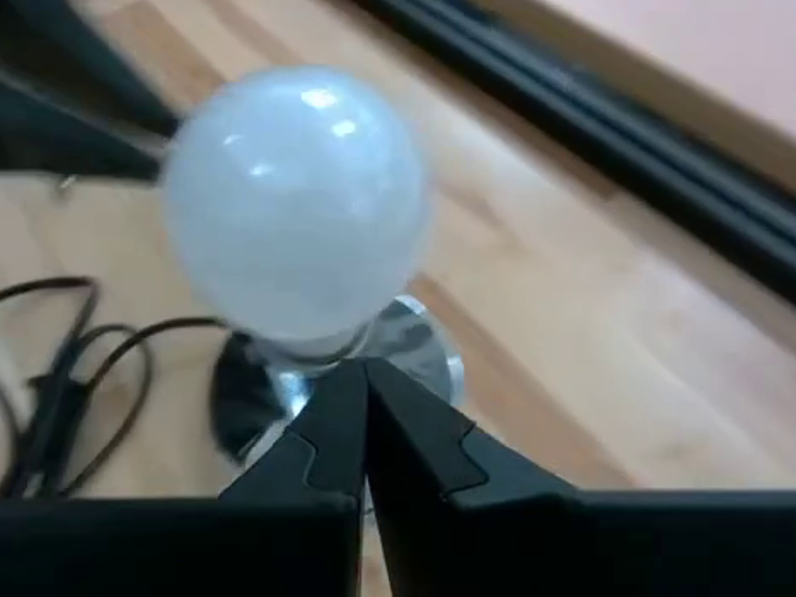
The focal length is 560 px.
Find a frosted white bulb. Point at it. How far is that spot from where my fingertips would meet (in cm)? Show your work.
Where the fingertips would meet: pixel (379, 383), depth ≈ 10.9 cm
Frosted white bulb: pixel (295, 173), depth ≈ 11.0 cm
Forward = object depth − fingertip depth = 11.0 − 10.9 = 0.1 cm
Right of the fingertips ≈ -1.6 cm
Down from the fingertips ≈ -4.1 cm
Distance = √(forward² + right² + down²) = √(0.1² + (-1.6)² + (-4.1)²) = 4.4 cm
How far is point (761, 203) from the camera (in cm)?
23.8
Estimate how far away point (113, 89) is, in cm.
13.1
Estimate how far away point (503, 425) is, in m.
0.216
